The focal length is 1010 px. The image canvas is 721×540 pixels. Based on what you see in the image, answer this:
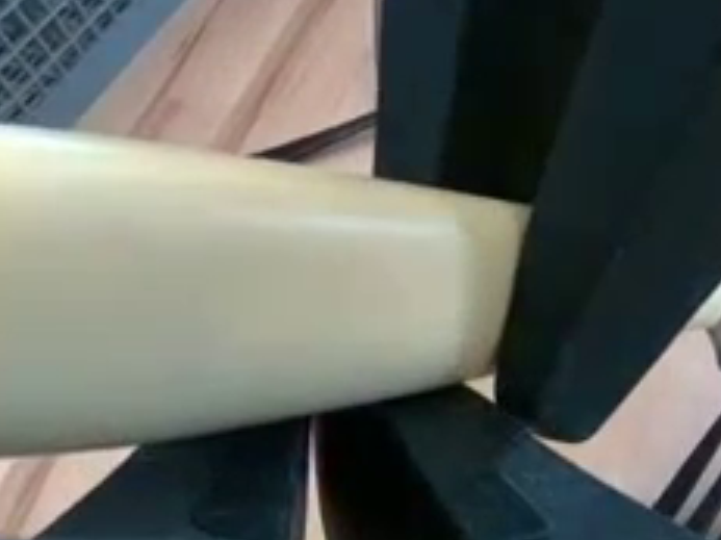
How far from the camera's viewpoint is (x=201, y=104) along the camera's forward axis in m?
0.411

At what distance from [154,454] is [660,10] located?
56 millimetres

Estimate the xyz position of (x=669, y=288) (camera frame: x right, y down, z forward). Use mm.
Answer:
(26, 1, 93)

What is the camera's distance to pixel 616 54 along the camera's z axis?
0.296 ft

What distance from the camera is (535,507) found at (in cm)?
6.8

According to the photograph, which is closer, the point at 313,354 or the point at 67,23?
the point at 313,354

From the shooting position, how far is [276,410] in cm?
7.5

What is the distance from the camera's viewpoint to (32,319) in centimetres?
6.1

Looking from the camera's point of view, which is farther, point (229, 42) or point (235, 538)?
point (229, 42)

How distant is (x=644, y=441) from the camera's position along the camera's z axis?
0.256 m

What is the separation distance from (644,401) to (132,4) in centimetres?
27.9

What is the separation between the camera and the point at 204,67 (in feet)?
1.409

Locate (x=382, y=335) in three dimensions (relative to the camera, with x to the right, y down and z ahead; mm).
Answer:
(1, 5, 78)

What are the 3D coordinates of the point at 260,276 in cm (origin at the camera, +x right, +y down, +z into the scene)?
(-0.7, 0.0, 7.0)

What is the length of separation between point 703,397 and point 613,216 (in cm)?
18.2

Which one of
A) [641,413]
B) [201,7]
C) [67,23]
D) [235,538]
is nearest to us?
[235,538]

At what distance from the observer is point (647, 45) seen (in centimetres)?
8.9

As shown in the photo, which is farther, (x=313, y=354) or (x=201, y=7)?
(x=201, y=7)

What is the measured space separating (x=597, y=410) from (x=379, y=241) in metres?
0.031

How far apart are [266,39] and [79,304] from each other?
0.377 m

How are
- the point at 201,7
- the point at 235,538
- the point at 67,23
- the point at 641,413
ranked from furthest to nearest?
the point at 201,7 → the point at 67,23 → the point at 641,413 → the point at 235,538

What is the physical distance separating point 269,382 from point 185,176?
0.053 ft

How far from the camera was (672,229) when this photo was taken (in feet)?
0.298
